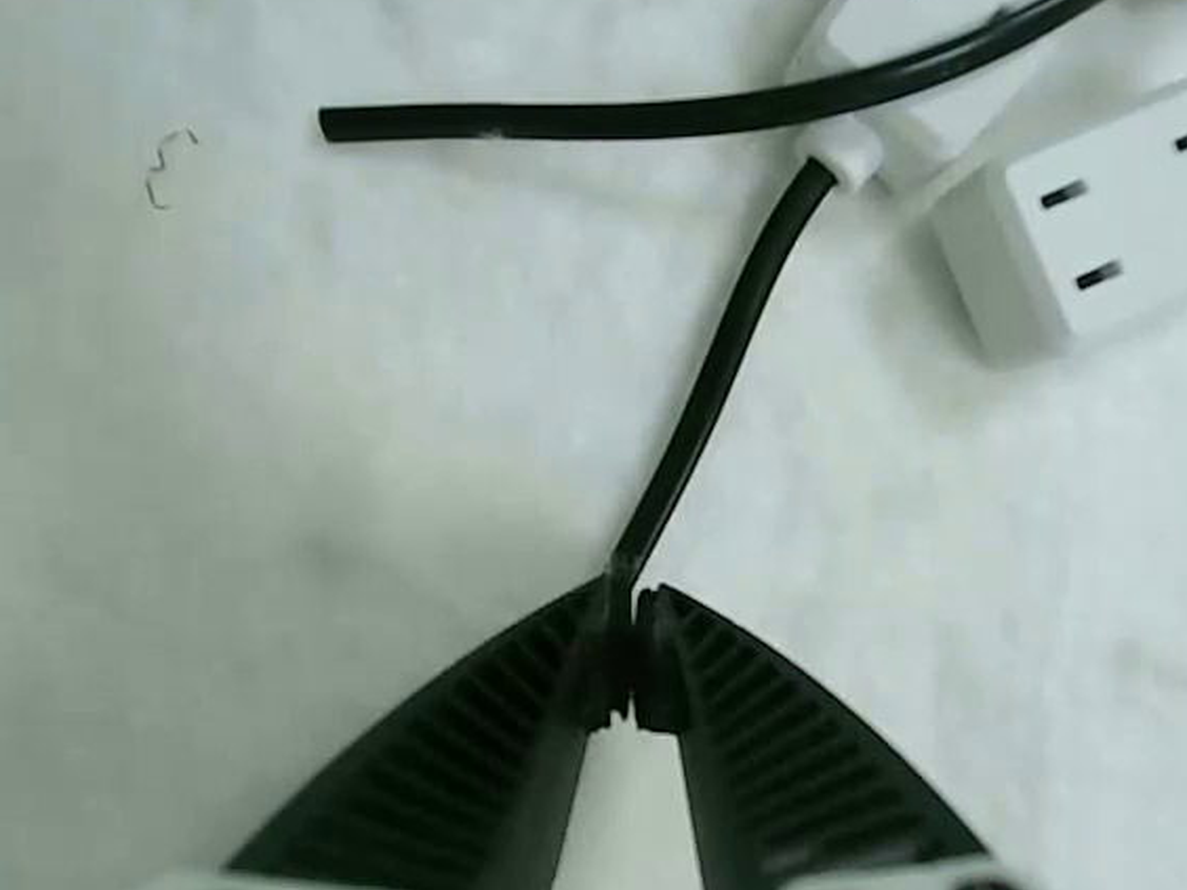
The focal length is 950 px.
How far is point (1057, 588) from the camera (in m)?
0.144
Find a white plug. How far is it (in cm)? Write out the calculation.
Pixel: (1074, 238)
Edge pixels: (1100, 125), (1175, 303)
Apparent size = sqrt((1175 - 1100)^2 + (303 - 125)^2) = 193 px
True size: about 2.6 cm
Distance from the camera = focal length * true size / apparent size = 950 * 2.6 / 193 = 12.8 cm
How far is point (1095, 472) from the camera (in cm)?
14.5
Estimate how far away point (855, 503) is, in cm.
14.2
